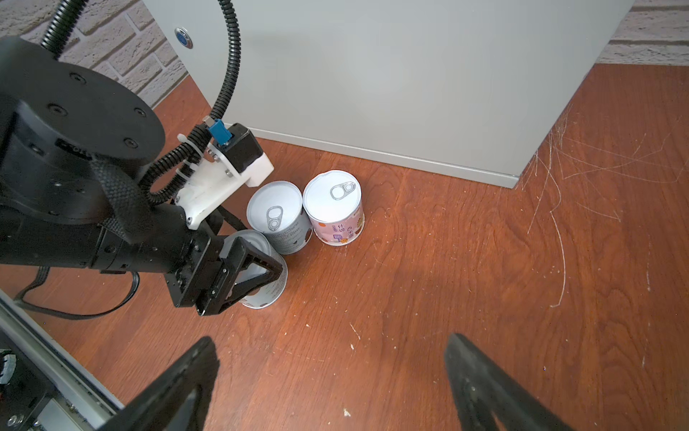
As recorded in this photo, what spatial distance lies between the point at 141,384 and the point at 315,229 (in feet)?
0.895

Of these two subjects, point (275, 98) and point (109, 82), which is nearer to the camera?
point (109, 82)

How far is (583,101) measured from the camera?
0.378m

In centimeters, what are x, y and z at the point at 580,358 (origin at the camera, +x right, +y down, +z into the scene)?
(23.7, 13.1, 22.8)

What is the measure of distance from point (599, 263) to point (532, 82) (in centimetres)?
20.1

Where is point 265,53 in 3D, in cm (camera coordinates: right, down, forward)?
(-8.7, -19.7, 32.5)

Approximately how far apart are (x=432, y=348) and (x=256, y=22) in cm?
40.5

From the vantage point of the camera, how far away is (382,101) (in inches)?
12.11

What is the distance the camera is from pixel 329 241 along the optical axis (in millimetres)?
329

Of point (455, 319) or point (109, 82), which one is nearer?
point (109, 82)

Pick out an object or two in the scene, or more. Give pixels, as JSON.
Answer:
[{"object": "pale can", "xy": [275, 289]}]

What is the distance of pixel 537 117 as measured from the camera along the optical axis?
24.7cm

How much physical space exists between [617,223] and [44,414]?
718mm

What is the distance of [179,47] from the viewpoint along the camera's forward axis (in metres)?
0.385

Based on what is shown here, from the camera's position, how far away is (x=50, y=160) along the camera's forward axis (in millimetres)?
103

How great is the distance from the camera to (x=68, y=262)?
15.4 cm

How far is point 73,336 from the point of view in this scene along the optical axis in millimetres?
343

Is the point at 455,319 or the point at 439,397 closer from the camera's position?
the point at 439,397
